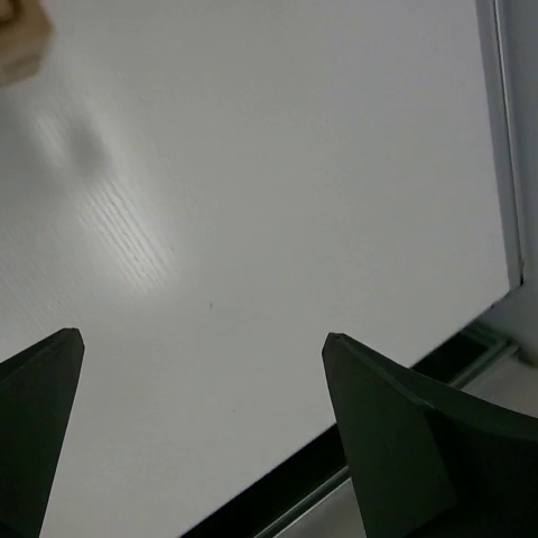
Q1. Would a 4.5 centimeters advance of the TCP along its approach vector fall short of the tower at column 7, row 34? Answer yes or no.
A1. Yes

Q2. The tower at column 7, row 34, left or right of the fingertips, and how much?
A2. Left by 6.9 centimeters

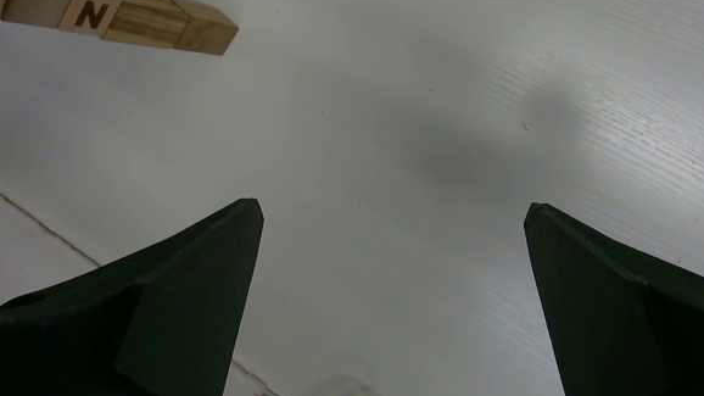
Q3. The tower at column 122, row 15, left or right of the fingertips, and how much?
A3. Left by 17.1 centimeters

